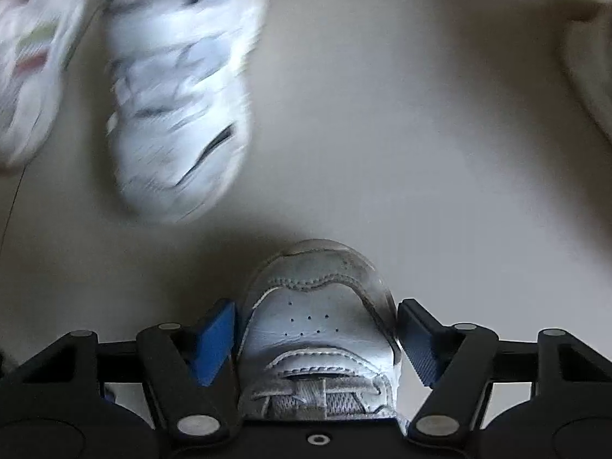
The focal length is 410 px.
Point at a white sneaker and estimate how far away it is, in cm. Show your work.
Pixel: (319, 314)
Endpoints: (237, 331), (395, 329)
Size in the image = √((395 - 237)² + (331 - 329)²) = 158 px
True size ≈ 5.4 cm
Distance from the camera = focal length · true size / size in the image = 410 · 5.4 / 158 = 14.0 cm
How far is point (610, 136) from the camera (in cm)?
16.6
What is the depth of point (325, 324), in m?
0.13
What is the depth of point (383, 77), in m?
0.20
